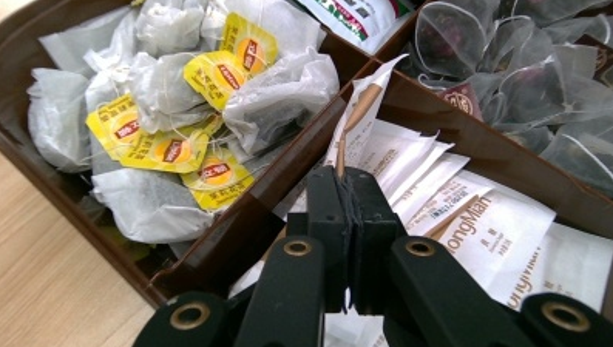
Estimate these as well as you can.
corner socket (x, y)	no corner socket in view
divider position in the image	(237, 224)
